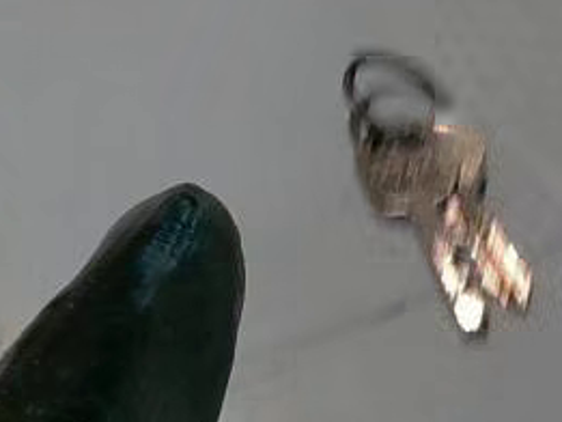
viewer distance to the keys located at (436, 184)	16.8 centimeters
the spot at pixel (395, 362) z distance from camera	14.4 centimeters
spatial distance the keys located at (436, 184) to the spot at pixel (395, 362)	4.0 centimeters
